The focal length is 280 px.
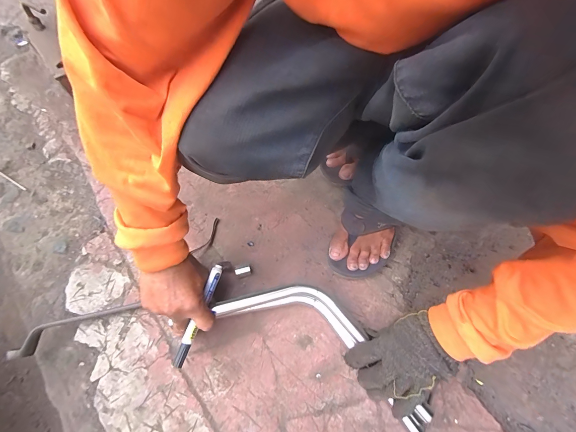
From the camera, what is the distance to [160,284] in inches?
14.73

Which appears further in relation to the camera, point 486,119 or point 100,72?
point 100,72

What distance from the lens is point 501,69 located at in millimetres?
131

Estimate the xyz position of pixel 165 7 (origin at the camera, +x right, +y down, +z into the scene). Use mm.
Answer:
(-92, -159, 220)

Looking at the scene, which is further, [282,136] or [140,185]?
[140,185]

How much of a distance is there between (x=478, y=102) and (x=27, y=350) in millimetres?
615

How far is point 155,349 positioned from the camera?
0.438m

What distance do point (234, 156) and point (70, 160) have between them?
20.01 inches

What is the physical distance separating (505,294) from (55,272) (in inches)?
26.18

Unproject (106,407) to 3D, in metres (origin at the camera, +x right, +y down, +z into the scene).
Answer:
(-0.252, 0.267, 0.405)

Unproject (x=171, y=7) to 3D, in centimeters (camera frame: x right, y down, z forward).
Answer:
(-8.9, -16.0, 22.2)

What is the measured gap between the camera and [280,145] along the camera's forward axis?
27.7 cm

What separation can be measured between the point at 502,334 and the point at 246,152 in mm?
321

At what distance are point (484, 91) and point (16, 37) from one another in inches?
42.89

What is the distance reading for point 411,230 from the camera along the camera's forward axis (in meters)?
0.526

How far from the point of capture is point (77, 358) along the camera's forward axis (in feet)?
1.479

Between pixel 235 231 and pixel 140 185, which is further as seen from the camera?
pixel 235 231

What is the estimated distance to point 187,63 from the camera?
0.282 metres

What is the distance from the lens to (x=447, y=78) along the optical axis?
16.3 cm

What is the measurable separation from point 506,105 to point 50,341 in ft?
2.111

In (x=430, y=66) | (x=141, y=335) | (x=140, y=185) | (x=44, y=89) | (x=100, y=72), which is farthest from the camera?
(x=44, y=89)

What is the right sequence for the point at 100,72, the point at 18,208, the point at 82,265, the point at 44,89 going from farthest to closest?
the point at 44,89
the point at 18,208
the point at 82,265
the point at 100,72

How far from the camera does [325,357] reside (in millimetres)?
434
